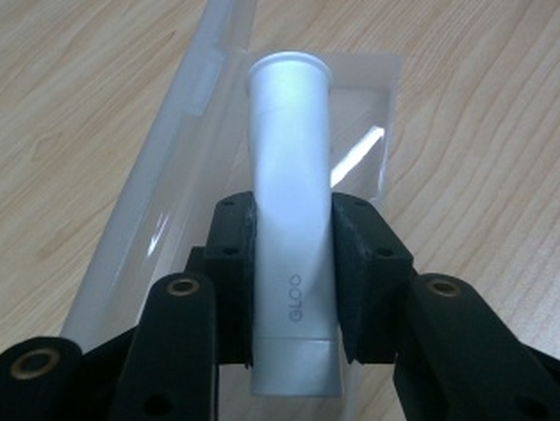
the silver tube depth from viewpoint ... 9.4 centimeters
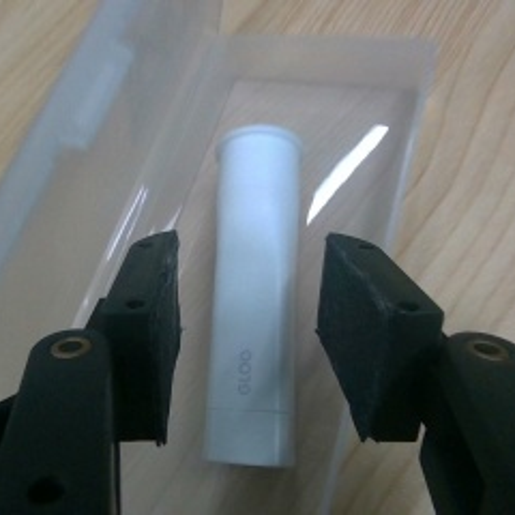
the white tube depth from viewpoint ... 11.3 centimeters
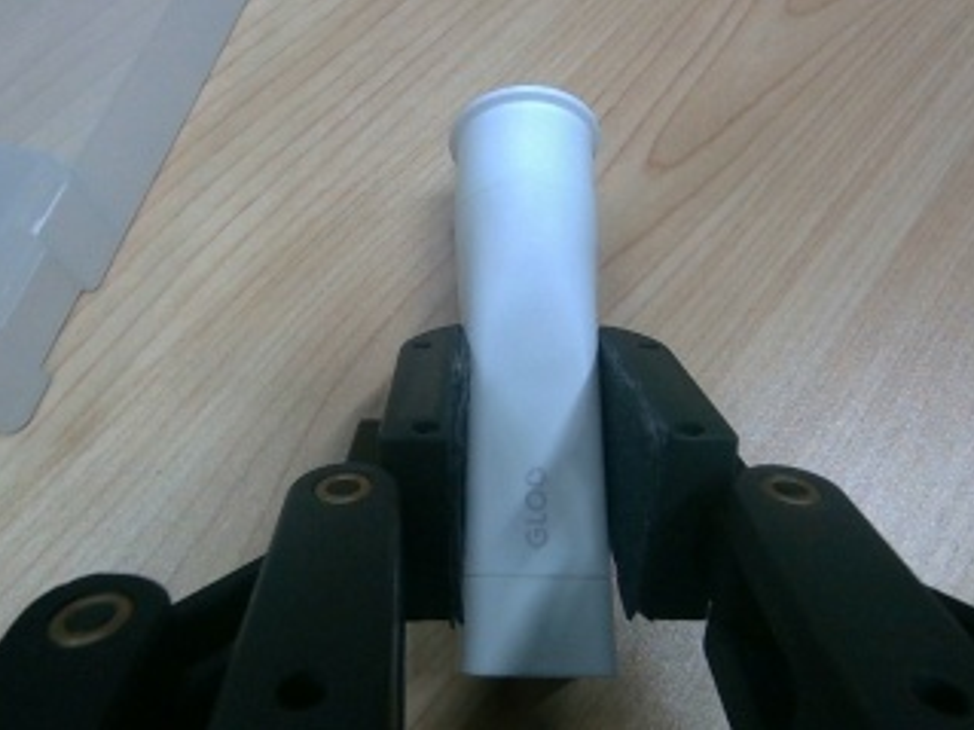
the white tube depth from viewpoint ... 8.9 centimeters
